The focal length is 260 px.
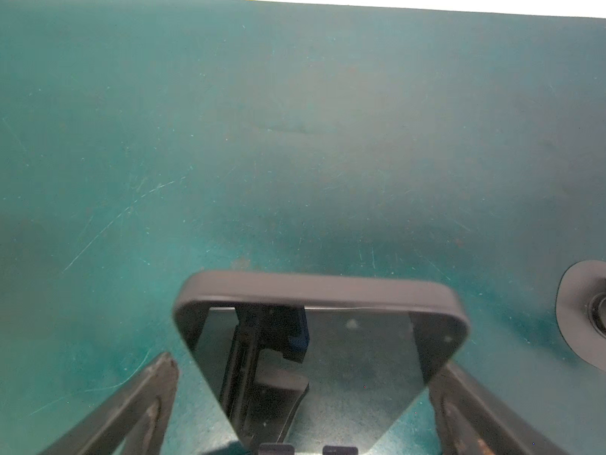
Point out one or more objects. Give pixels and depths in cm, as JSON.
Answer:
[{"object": "phone", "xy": [319, 287], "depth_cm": 5.7}]

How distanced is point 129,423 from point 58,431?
0.793 feet

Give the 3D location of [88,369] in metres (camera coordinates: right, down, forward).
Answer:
(-0.190, 0.117, 0.226)

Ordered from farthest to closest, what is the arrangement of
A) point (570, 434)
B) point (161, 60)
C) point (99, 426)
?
point (161, 60) → point (570, 434) → point (99, 426)

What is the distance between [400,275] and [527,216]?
0.13 meters

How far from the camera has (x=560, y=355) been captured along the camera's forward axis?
0.21 m

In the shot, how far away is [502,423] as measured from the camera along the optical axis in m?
0.06

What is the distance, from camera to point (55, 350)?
0.23 metres

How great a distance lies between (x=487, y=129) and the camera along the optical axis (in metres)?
0.26

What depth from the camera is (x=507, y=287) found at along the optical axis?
0.22 m

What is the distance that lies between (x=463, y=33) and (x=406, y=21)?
0.06 metres

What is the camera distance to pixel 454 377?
0.08 m

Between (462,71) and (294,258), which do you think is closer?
(294,258)

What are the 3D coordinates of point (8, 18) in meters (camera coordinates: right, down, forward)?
(-0.396, -0.262, 0.332)

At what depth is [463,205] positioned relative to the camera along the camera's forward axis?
241 mm

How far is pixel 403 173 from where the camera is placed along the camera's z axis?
0.25m

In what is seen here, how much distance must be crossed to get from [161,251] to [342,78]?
0.25 meters

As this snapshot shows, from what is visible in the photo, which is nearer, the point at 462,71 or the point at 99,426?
the point at 99,426
